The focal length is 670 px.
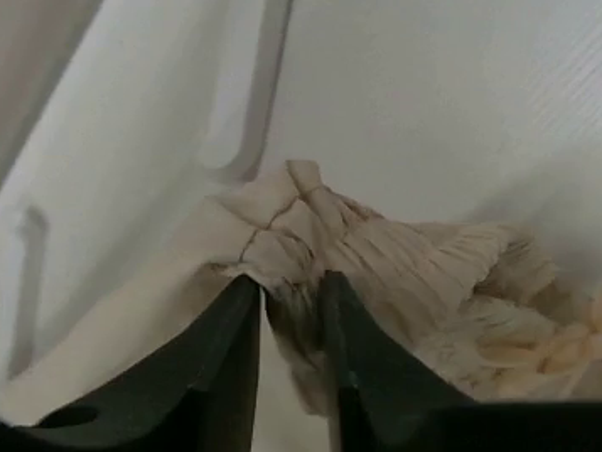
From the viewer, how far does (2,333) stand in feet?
1.88

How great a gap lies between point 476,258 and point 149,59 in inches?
13.04

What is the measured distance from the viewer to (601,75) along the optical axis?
289 mm

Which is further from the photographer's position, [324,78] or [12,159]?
[12,159]

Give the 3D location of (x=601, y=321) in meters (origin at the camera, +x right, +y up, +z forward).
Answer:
(0.110, -0.035, 0.243)

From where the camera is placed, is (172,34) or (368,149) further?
(172,34)

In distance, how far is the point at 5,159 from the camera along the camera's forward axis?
1.869 feet

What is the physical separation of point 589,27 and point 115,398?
0.912 feet

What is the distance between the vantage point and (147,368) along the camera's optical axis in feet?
0.31

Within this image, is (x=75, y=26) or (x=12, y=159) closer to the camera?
(x=75, y=26)

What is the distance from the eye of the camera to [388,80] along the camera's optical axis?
0.35 metres

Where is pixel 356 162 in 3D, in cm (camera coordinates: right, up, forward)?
(3.1, 3.5, 36.7)

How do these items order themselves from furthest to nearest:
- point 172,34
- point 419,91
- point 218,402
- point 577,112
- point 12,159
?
point 12,159, point 172,34, point 419,91, point 577,112, point 218,402

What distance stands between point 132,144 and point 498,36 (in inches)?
10.55

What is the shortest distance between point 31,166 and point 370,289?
45.5 centimetres

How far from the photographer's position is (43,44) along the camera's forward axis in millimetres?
509

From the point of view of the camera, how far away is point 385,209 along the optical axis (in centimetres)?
36.2

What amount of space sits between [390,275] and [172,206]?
31.1cm

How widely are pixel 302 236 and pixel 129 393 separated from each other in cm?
8.0

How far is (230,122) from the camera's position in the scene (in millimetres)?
390

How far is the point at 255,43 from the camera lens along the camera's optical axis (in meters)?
0.37

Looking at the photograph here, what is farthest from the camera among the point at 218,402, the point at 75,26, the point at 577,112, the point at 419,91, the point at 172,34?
the point at 75,26

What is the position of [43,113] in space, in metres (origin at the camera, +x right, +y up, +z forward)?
(-0.205, 0.089, 0.528)
